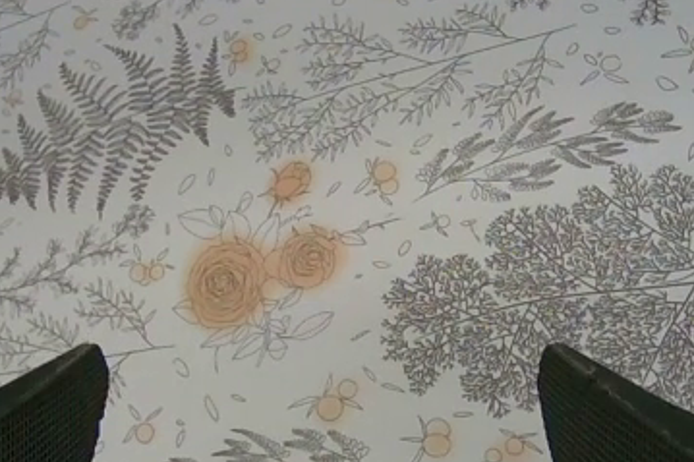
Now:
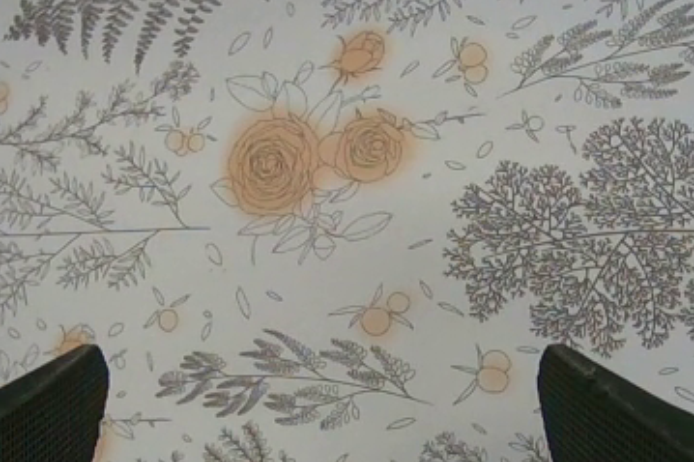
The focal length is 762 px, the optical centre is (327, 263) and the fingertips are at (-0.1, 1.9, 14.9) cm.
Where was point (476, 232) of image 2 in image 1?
[406, 319]
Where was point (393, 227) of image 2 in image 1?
[335, 323]
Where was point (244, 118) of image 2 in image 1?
[197, 247]
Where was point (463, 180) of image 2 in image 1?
[389, 276]
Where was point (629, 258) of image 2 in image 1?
[536, 323]
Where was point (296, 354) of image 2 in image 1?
[263, 447]
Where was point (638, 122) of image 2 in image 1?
[526, 210]
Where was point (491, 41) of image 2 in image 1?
[398, 158]
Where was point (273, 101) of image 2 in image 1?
[221, 229]
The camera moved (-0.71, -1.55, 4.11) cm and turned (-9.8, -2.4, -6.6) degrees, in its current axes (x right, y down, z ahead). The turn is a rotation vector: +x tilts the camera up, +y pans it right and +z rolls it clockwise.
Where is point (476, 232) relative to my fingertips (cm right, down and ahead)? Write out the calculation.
In image 1: (406, 319)
Lens distortion: small
With the camera's turn undone = (406, 319) rotated by (9.8, 2.4, 6.6) degrees = (439, 199)
Parallax in x = 439 - 476 = -37 px
Pixels from centre = 439 - 327 = 112 px
Depth = (focal length * move right - pixels from centre * move ahead) / parallax = (762 * (-0.71) - 112 * 4.11) / (-37) = (-541.02 - 460.32) / (-37) = -1001.34 / (-37) = 27.1 cm
Right of the camera = (x - centre x) * depth / focal length = (476 - 327) * 27.1 / 762 = 5.3 cm
Down from the camera = (y - centre y) * depth / focal length = (232 - 263) * 27.1 / 762 = -1.1 cm
From the fingertips = (right, down, depth) - fingertips = (5.3, -1.1, 27.1) - (-0.1, 1.9, 14.9) = (5.4, -3.0, 12.2) cm
Would closing now pinch that exact spot? no
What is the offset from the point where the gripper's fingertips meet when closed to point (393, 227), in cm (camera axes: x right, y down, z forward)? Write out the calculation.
In image 1: (335, 323)
Lens distortion: small
With the camera's turn undone = (335, 323) rotated by (9.8, 2.4, 6.6) degrees = (368, 195)
Parallax in y = 195 - 227 = -32 px
Pixels from centre = 195 - 263 = -68 px
Depth = (focal length * move down - pixels from centre * move ahead) / parallax = (762 * (-1.55) - (-68) * 4.11) / (-32) = (-1181.1 - (-279.48)) / (-32) = -901.62 / (-32) = 28.2 cm
Right of the camera = (x - centre x) * depth / focal length = (393 - 327) * 28.2 / 762 = 2.4 cm
Down from the camera = (y - centre y) * depth / focal length = (227 - 263) * 28.2 / 762 = -1.3 cm
From the fingertips = (right, down, depth) - fingertips = (2.4, -1.3, 28.2) - (-0.1, 1.9, 14.9) = (2.5, -3.2, 13.3) cm
Would closing now pinch that exact spot? no
